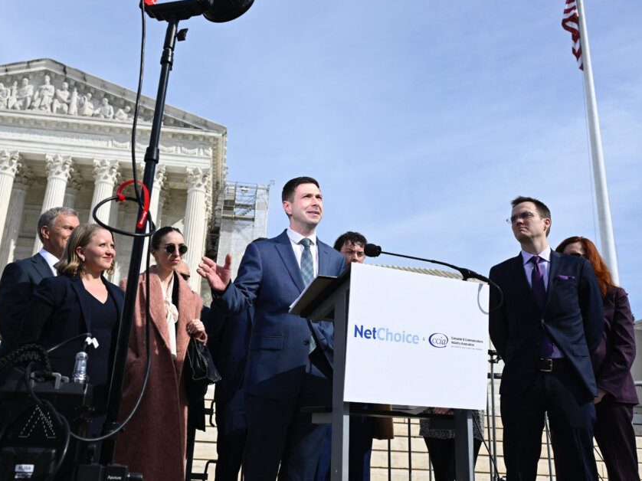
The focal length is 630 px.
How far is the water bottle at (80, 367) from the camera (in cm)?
298.8
